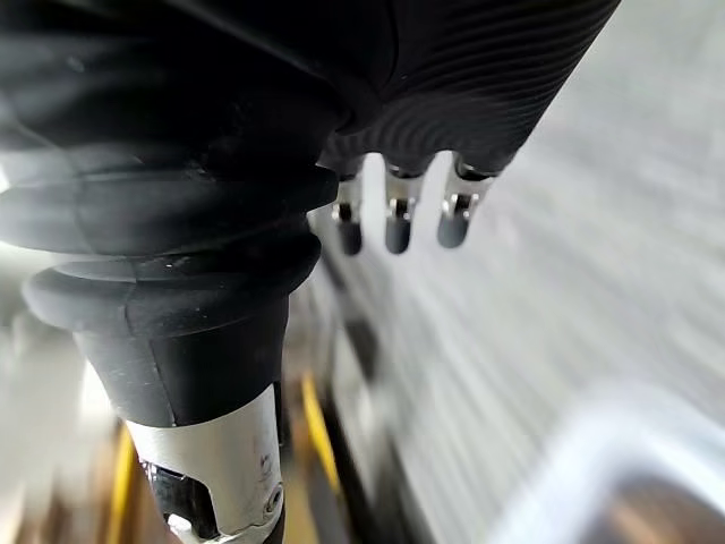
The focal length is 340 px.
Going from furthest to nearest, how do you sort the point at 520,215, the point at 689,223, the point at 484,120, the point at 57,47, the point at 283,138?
the point at 520,215, the point at 689,223, the point at 484,120, the point at 283,138, the point at 57,47

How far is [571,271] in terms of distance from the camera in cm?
73.2

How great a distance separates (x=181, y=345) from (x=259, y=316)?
16 millimetres

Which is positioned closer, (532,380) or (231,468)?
(231,468)

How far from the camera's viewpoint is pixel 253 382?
8.2 centimetres

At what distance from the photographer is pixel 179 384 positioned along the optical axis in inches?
2.78

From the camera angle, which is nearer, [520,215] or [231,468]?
[231,468]

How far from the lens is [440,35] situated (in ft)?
0.20

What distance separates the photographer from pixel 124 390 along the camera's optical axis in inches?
2.73

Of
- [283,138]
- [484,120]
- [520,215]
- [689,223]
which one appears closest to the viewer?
[283,138]

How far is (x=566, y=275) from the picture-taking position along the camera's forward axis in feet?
2.43

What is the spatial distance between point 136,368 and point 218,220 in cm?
3.5

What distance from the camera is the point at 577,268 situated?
717 mm

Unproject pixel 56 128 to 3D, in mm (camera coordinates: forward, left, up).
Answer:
(49, 43, 23)

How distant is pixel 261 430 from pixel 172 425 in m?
0.02

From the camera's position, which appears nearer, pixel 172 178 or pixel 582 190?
pixel 172 178

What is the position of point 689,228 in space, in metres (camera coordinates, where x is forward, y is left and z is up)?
(0.531, -0.527, 0.091)

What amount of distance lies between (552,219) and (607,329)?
0.25 m

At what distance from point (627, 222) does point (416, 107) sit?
72.2cm

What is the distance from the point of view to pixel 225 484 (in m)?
0.08

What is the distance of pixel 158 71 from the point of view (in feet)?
0.15

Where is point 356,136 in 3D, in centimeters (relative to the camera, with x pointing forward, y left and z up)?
(9.4, -0.1, 4.1)
